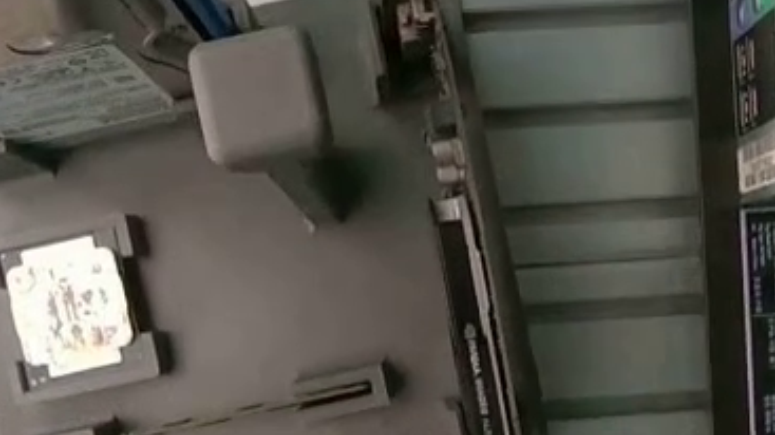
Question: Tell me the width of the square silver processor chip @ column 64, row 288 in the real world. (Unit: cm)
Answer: I'd say 4.5 centimeters.

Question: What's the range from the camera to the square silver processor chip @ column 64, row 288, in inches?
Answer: About 12.4 inches from the camera.

